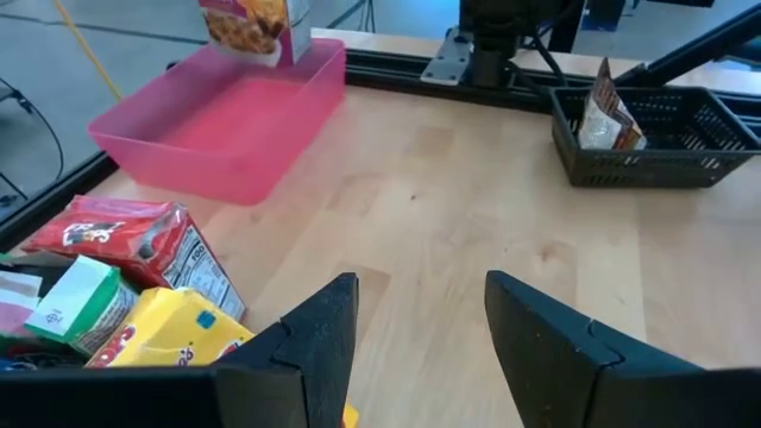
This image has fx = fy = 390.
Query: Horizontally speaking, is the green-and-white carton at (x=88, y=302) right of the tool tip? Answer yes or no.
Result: no
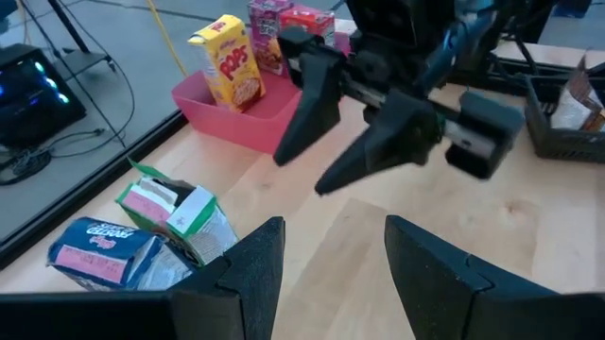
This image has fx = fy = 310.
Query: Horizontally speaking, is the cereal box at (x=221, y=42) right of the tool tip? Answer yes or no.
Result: no
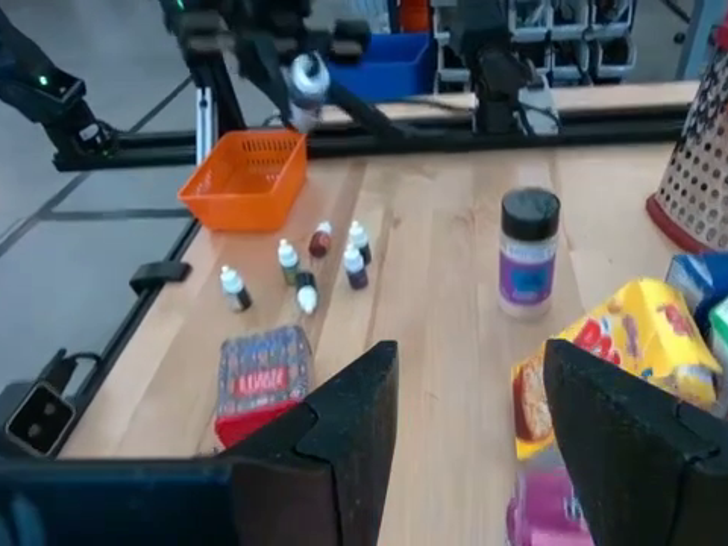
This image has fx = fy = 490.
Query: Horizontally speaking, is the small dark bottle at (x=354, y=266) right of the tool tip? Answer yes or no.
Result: no
